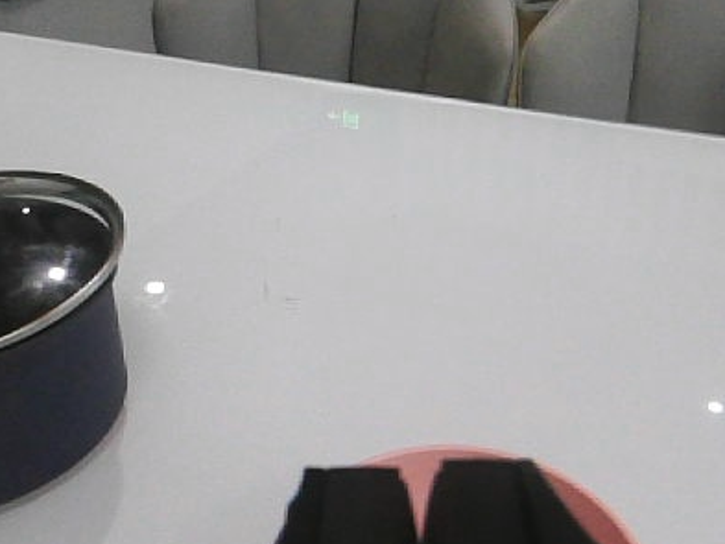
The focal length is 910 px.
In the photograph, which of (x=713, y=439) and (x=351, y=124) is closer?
(x=713, y=439)

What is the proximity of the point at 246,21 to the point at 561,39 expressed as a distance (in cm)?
43.3

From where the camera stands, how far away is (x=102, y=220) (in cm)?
48.3

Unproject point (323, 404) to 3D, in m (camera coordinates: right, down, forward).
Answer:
(-0.021, 0.072, 0.491)

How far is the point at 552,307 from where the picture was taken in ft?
1.886

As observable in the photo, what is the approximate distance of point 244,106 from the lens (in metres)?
0.889

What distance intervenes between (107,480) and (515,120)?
550 mm

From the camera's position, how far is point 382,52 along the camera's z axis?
3.984 ft

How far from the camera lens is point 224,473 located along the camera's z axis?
1.461ft

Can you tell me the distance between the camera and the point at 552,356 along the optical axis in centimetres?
52.8

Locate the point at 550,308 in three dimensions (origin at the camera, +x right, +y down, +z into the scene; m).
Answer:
(0.120, 0.023, 0.573)

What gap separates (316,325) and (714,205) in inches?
13.53

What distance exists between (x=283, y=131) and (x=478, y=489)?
745 mm

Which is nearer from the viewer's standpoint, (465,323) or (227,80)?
(465,323)

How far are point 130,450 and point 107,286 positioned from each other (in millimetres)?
88

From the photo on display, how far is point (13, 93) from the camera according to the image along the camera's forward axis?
3.015 ft

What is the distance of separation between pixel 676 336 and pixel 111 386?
32.8cm

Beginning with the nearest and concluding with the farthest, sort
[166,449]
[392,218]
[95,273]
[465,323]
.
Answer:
[95,273], [166,449], [465,323], [392,218]

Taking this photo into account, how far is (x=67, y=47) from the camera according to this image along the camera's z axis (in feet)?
3.450

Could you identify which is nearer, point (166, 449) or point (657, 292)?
point (166, 449)

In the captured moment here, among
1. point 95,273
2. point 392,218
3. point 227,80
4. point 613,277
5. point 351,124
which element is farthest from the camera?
point 227,80

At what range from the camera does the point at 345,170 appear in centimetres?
76.0

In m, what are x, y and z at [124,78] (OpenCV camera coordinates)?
(-0.246, -0.200, 0.958)
